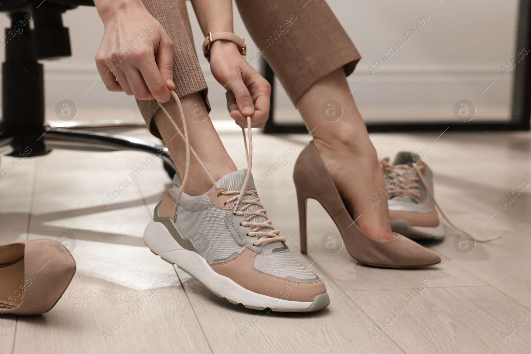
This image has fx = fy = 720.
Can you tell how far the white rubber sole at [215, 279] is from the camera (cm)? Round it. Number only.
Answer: 88
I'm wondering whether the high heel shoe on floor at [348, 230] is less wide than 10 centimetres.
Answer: Yes
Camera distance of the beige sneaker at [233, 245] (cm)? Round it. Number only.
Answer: 89
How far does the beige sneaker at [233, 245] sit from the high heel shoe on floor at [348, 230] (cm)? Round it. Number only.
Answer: 21
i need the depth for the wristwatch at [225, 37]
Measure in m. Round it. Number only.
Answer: 0.98
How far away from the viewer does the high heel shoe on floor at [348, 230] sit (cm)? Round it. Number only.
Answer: 103
